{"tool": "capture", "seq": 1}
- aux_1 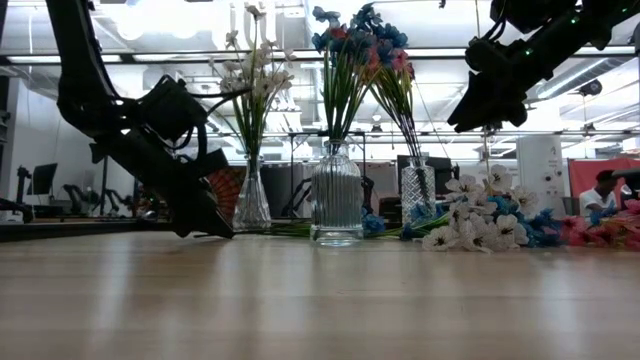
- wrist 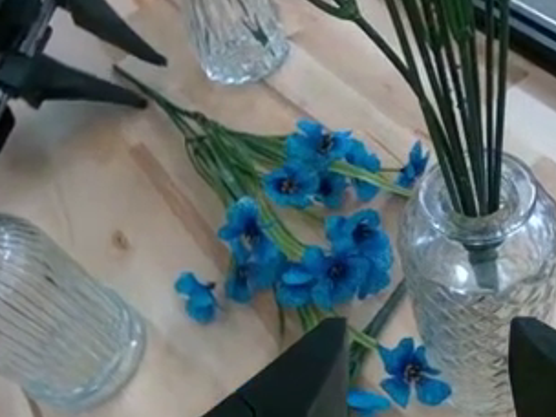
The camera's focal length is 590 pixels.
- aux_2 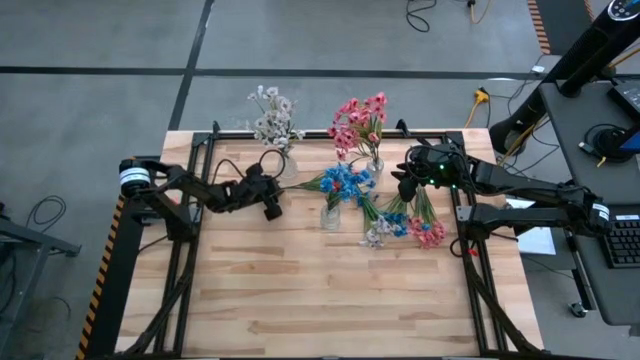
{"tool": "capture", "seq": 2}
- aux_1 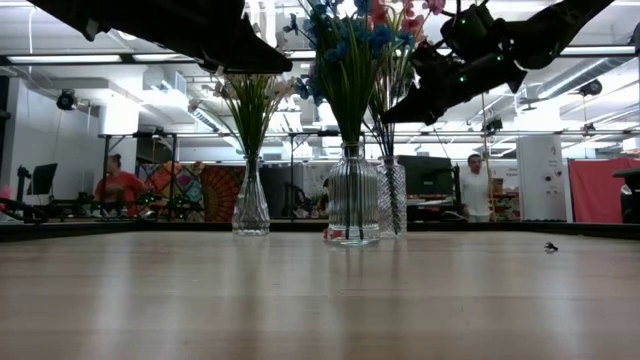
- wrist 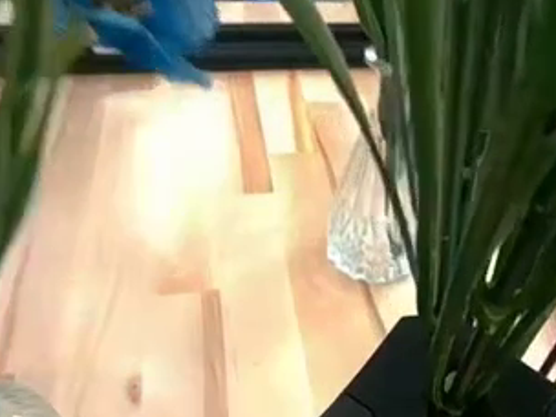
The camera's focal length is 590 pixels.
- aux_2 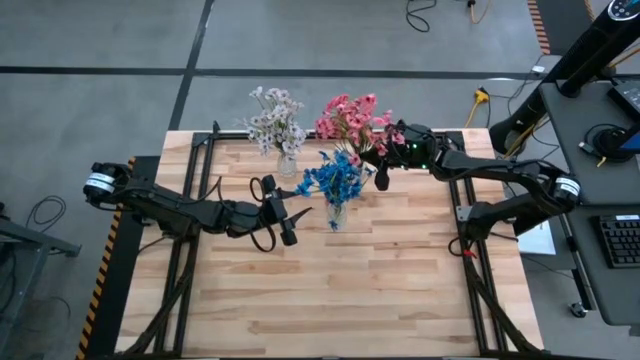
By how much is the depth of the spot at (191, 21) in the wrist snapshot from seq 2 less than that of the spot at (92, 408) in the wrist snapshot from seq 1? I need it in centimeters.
20.9 centimeters
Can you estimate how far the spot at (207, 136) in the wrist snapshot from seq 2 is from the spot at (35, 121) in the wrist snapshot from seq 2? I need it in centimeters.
38.0 centimeters
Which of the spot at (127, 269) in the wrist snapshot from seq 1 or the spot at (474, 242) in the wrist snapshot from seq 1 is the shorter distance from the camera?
the spot at (474, 242) in the wrist snapshot from seq 1
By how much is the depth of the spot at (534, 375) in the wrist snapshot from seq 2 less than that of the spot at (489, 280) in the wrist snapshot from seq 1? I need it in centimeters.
9.9 centimeters
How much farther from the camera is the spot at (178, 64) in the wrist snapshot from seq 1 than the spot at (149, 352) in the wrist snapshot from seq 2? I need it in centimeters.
13.5 centimeters
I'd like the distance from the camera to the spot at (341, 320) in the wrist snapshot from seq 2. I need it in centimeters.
36.5 centimeters
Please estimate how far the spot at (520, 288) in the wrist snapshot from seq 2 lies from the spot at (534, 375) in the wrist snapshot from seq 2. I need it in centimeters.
1.2 centimeters
